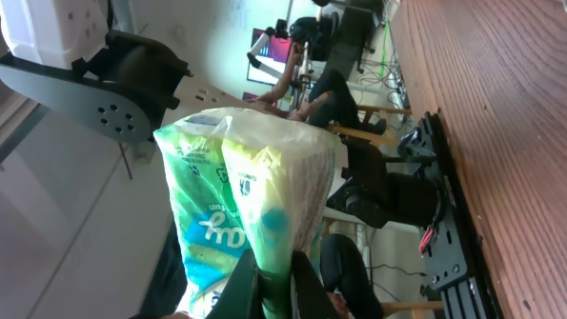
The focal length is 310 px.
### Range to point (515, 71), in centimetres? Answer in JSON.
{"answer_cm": 33.2}

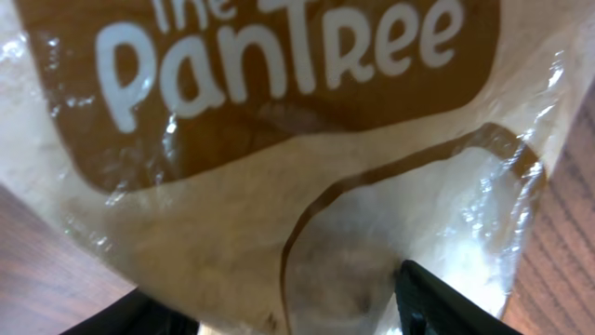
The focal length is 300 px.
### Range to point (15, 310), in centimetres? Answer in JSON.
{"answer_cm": 15.2}

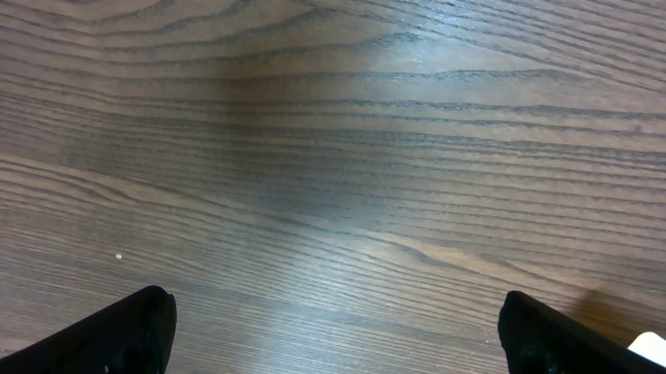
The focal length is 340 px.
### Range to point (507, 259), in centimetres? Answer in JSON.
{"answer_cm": 22.7}

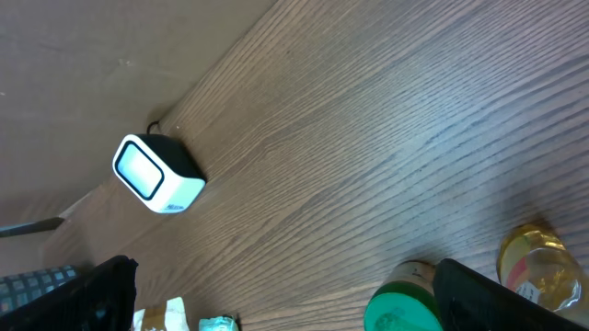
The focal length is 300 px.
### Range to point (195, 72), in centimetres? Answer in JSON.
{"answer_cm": 46.3}

